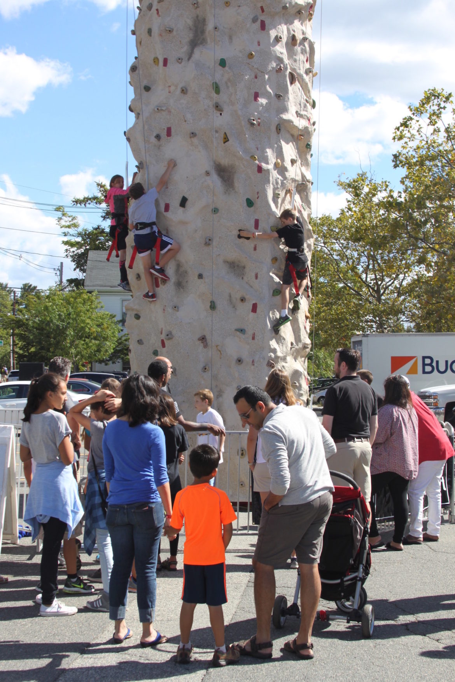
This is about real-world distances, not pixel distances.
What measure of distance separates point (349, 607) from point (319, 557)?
2.62 ft

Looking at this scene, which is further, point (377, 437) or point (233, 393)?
point (233, 393)

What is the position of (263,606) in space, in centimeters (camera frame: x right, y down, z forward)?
(24, 178, 418)

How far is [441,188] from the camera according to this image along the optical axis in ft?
83.4

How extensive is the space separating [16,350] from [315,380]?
931 inches

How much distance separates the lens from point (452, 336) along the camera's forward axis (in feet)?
70.6

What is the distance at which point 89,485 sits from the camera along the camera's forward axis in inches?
213

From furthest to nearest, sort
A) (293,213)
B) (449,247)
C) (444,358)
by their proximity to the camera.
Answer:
(449,247), (444,358), (293,213)

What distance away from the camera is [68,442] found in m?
5.13

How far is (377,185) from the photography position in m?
31.0

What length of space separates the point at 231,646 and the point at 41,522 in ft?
6.05

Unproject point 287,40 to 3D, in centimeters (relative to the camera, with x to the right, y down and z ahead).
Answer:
(95, -479, 997)

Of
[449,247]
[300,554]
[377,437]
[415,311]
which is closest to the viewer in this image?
[300,554]

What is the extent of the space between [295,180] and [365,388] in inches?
202

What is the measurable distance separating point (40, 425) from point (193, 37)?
7.17 meters

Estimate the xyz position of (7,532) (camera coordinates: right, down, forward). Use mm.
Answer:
(-2283, 1994, 6496)

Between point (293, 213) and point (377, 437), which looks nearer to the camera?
point (377, 437)

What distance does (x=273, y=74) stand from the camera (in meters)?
9.77

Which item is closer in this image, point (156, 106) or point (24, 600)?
point (24, 600)

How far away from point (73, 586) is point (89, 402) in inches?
66.0

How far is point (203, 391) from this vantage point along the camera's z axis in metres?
7.24

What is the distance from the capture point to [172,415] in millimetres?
5691

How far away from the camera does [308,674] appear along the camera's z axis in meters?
4.02
